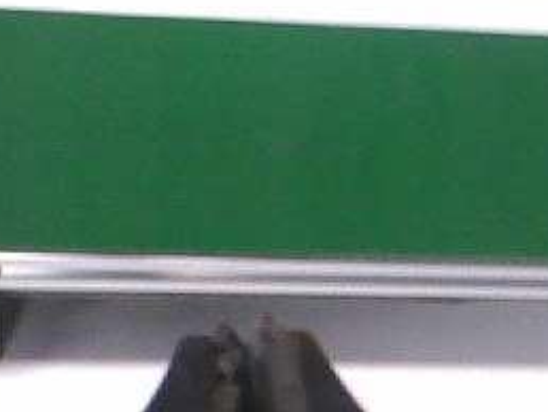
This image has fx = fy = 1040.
### So how far away from us is the spot at (x=400, y=107) in this picture? [inches]
18.2 inches

### what depth is the spot at (x=130, y=362) at
[inches]
17.2 inches

### Distance of the spot at (x=292, y=7) from the lens? [inches]
24.3 inches

### What's the z-distance of the spot at (x=345, y=136) from the camera? [inches]
17.4 inches

### Checking: how far is the spot at (x=90, y=147) from my camera right now? [inches]
16.5 inches

